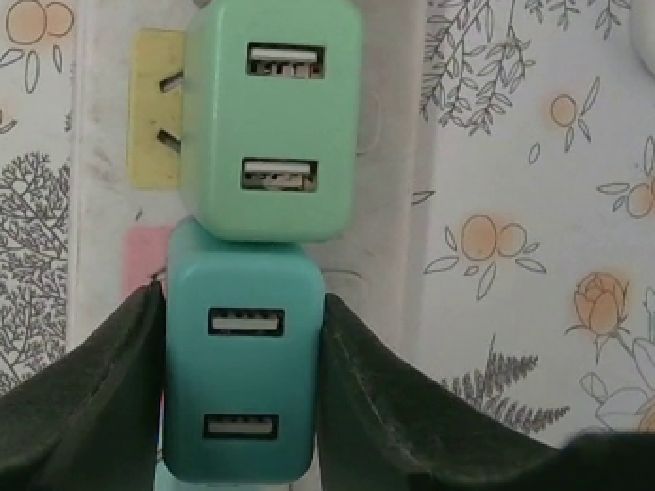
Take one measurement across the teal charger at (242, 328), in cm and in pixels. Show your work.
Physical size: about 4.0 cm
Edge pixels: (237, 482), (245, 244)
Size in pixels = sqrt((245 - 237)^2 + (482 - 244)^2) = 238 px
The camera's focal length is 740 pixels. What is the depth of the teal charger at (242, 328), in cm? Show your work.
Depth = focal length * physical size / size in pixels = 740 * 4.0 / 238 = 12.4 cm
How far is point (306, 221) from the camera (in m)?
0.120
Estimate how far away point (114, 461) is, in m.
0.094
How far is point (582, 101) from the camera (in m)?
0.209
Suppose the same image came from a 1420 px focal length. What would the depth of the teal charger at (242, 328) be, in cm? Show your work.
Depth = focal length * physical size / size in pixels = 1420 * 4.0 / 238 = 23.9 cm
